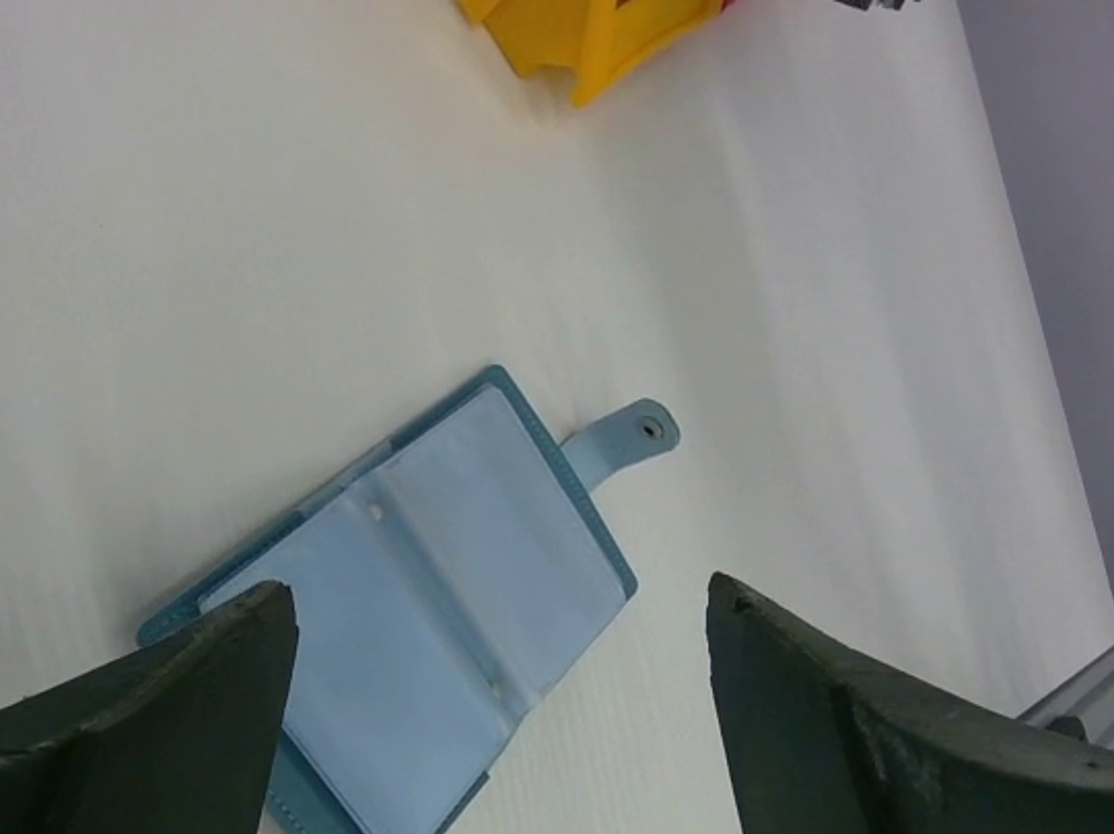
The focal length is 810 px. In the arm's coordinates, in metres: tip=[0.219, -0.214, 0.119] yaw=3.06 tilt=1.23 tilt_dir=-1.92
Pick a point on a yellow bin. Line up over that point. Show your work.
Yellow bin: at (598, 40)
Going straight down, the gripper lands at: (286, 642)
Error right in the picture ~ 0.083 m
Error up in the picture ~ 0.221 m
Picture right, in the arm's axes = (cos(yaw), sin(yaw)) = (cos(3.06), sin(3.06)) = (-0.997, 0.082)
Picture up, in the arm's axes = (-sin(yaw), cos(yaw)) = (-0.082, -0.997)
Move = error right * picture right + error up * picture up = 0.083 * (-0.997, 0.082) + 0.221 * (-0.082, -0.997) = (-0.101, -0.214) m
New position = tip + move = (0.219, -0.214) + (-0.101, -0.214) = (0.118, -0.428) m
Distance to move = sqrt((-0.101)**2 + (-0.214)**2) = 0.237 m
Already lined up (within 0.02 m)? 0.237 >= 0.02, so no
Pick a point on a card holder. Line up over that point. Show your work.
Card holder: at (456, 567)
Going straight down, the gripper lands at: (286, 642)
Error right in the picture ~ 0.051 m
Error up in the picture ~ 0.026 m
Picture right, in the arm's axes = (cos(yaw), sin(yaw)) = (cos(3.06), sin(3.06)) = (-0.997, 0.082)
Picture up, in the arm's axes = (-sin(yaw), cos(yaw)) = (-0.082, -0.997)
Move = error right * picture right + error up * picture up = 0.051 * (-0.997, 0.082) + 0.026 * (-0.082, -0.997) = (-0.053, -0.022) m
New position = tip + move = (0.219, -0.214) + (-0.053, -0.022) = (0.166, -0.236) m
Distance to move = sqrt((-0.053)**2 + (-0.022)**2) = 0.057 m
Already lined up (within 0.02 m)? 0.057 >= 0.02, so no
